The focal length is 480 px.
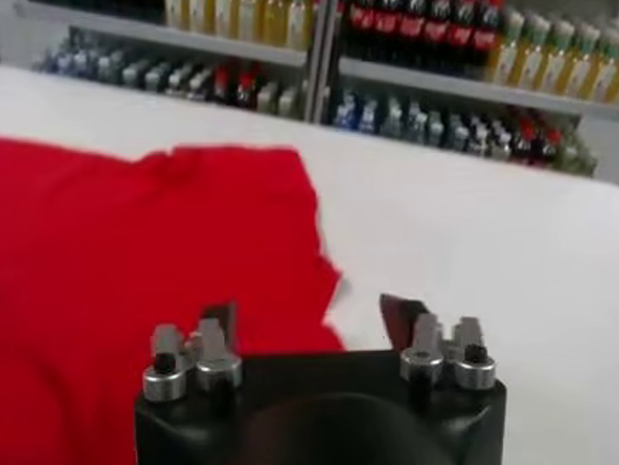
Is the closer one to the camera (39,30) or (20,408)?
(20,408)

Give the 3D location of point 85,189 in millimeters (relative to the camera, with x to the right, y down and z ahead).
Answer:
(-214, -41, 457)

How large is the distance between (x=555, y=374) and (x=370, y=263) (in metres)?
0.171

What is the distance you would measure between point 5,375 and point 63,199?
0.201 m

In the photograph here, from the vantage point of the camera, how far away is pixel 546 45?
1.332m

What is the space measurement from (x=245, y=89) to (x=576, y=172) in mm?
1079

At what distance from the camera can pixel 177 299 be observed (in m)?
0.353

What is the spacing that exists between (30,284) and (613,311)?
1.590ft

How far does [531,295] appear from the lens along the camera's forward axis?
1.383ft

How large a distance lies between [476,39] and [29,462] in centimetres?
143.3

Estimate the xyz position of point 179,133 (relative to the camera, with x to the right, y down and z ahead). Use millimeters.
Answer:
(-165, -125, 607)

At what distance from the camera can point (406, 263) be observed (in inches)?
17.19

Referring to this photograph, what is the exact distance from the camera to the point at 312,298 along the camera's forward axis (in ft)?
1.216

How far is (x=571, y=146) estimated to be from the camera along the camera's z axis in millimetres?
1468

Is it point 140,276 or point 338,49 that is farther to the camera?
point 338,49

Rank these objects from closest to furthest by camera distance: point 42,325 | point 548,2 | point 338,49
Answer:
1. point 42,325
2. point 338,49
3. point 548,2

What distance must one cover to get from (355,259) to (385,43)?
113.5 centimetres

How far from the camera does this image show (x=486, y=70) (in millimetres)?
1394

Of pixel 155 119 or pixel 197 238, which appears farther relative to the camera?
pixel 155 119

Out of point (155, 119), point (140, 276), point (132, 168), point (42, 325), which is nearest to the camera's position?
point (42, 325)

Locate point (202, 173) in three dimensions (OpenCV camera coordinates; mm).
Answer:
(-115, -63, 514)

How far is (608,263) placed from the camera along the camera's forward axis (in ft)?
1.593

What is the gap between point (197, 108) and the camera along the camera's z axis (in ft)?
2.235
